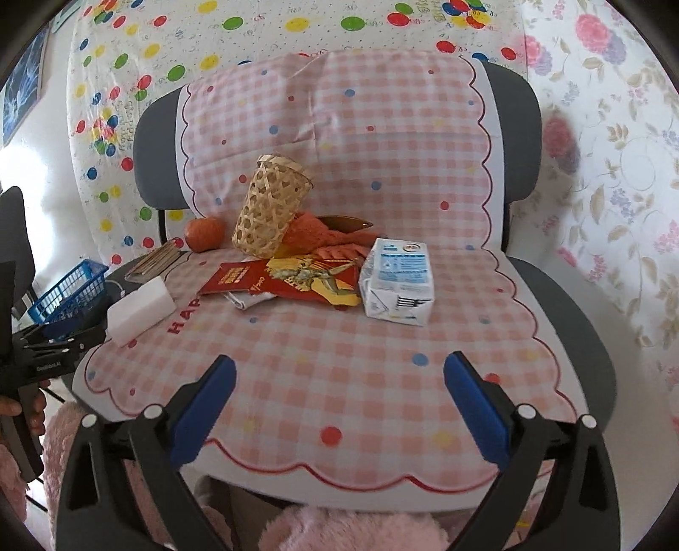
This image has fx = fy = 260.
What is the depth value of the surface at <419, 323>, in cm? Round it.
26 cm

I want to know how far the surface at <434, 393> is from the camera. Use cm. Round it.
19 cm

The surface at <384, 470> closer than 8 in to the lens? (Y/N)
Y

